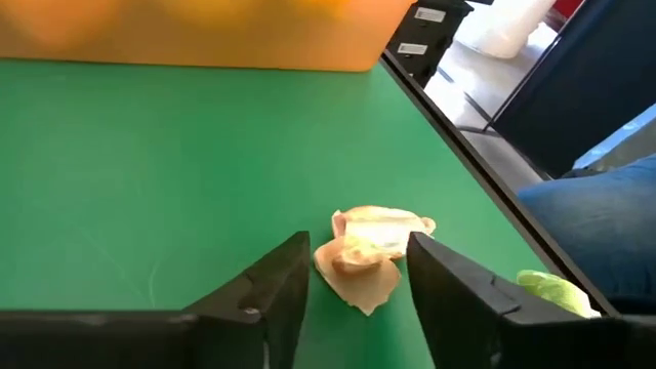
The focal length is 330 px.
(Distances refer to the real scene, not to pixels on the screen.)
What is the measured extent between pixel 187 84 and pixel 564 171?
1.884 meters

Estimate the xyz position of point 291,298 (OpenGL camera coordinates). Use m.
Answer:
(-0.009, -0.025, -0.075)

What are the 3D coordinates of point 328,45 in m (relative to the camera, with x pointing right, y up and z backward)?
(-0.001, 0.081, -0.188)

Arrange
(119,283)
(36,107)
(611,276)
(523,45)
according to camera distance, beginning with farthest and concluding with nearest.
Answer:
(523,45), (611,276), (36,107), (119,283)

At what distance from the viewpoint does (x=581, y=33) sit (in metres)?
1.407

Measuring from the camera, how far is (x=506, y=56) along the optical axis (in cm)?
286.7

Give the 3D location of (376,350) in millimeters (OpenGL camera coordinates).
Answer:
(14, -50, -102)

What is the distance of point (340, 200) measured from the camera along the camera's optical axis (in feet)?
0.456

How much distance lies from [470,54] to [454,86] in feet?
2.284

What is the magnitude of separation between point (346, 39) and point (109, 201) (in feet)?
0.477

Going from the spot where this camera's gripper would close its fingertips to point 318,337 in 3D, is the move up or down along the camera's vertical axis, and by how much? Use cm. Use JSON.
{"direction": "down", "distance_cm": 2.6}

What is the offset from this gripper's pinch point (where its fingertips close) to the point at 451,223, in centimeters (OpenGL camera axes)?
(4.4, 0.3, -3.9)

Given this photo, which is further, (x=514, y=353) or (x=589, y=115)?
(x=589, y=115)

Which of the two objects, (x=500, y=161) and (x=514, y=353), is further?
(x=500, y=161)

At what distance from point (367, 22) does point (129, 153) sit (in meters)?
0.138

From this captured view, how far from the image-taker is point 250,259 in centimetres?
11.0

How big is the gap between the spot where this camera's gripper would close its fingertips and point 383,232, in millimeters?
12

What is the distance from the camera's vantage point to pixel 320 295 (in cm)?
10.8

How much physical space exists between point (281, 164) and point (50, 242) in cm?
8.1

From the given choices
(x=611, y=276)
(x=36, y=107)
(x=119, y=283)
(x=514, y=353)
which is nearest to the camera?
(x=514, y=353)

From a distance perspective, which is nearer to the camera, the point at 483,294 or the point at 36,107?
the point at 483,294

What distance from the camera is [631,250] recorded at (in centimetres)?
39.3

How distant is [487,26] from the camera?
265.6 cm

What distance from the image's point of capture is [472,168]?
0.590 feet

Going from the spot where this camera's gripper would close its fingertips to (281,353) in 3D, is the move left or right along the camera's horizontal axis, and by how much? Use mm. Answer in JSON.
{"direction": "left", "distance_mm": 20}

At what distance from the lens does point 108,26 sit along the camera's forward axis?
0.140 meters

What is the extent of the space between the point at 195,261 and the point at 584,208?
1.512 ft
